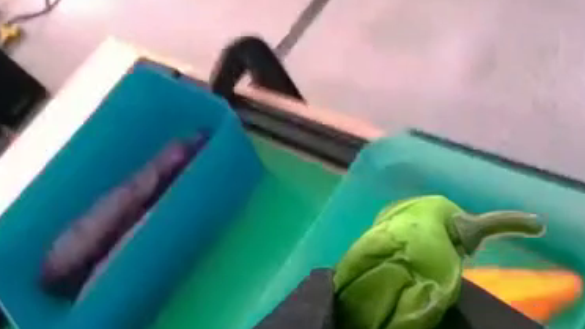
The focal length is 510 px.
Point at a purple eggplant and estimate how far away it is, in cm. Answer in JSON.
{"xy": [87, 243], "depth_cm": 36.2}
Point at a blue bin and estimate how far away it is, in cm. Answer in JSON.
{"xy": [156, 109], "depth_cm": 41.8}
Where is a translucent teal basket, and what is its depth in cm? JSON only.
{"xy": [404, 167], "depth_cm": 28.4}
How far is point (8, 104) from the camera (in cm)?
212.2
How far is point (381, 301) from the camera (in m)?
0.09
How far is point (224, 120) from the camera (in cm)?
35.6
